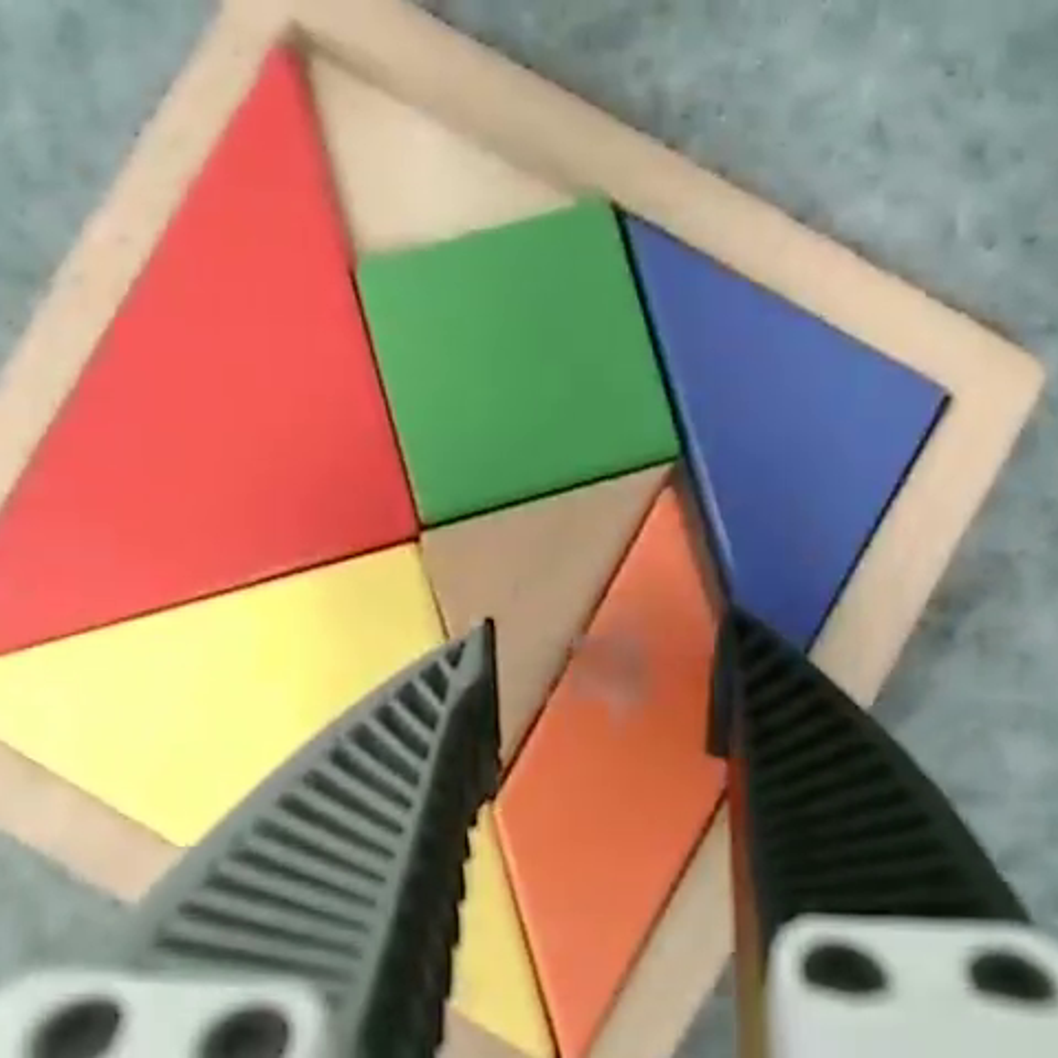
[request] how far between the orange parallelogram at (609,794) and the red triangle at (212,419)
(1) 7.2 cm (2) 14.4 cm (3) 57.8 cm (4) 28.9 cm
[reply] 1
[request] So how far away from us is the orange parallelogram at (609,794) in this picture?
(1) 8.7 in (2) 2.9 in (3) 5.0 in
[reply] 3
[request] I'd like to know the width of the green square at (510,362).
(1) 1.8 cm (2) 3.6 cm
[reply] 2
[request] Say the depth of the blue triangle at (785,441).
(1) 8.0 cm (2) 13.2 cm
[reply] 2
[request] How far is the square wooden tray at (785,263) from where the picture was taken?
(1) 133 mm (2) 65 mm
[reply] 1
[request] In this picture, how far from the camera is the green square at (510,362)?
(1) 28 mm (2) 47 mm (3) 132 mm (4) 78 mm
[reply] 3
